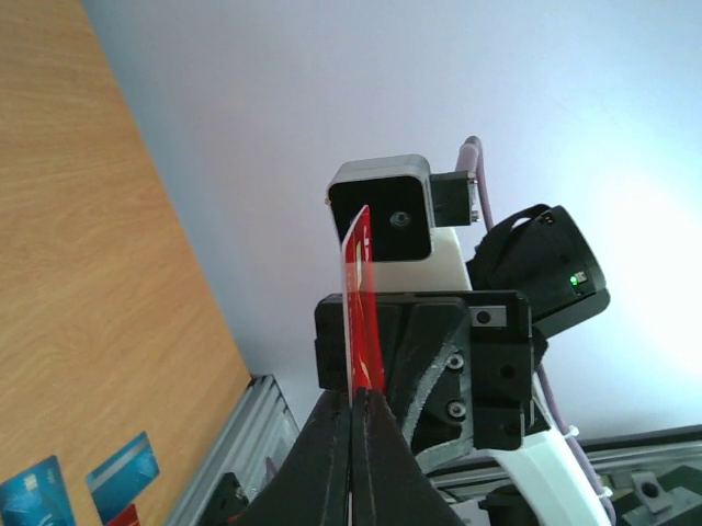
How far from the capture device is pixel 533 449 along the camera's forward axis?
0.322 meters

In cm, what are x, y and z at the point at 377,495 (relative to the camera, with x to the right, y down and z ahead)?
(0.4, 3.1, 5.5)

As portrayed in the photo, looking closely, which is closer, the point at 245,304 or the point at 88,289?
the point at 88,289

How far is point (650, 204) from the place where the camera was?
1.974 ft

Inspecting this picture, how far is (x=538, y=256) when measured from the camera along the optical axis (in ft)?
0.808

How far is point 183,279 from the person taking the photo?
2.042 feet

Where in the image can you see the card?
(360,296)

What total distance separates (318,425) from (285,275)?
0.643 m

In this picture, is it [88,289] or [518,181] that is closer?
[88,289]

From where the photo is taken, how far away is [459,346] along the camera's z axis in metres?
0.170

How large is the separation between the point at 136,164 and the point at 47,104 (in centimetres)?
13.0

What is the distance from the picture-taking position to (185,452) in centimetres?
53.5

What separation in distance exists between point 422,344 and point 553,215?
0.139m

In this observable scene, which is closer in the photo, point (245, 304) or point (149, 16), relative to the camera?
point (149, 16)

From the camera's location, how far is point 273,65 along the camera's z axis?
0.596 m

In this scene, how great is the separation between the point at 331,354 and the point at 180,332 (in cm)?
43.9

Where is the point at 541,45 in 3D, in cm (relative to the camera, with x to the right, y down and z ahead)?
(24.8, -27.5, 54.5)

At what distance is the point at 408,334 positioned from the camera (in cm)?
17.0
